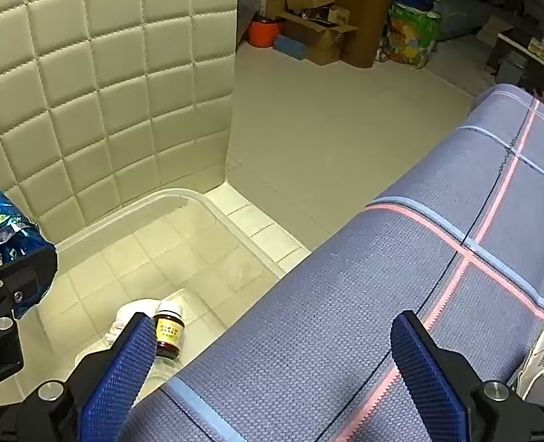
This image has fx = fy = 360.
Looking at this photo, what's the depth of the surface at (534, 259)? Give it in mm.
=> 200
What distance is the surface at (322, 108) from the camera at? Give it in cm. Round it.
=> 171
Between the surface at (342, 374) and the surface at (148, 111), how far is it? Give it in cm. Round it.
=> 40
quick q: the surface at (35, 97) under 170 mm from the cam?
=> no
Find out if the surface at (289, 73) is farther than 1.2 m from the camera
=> yes
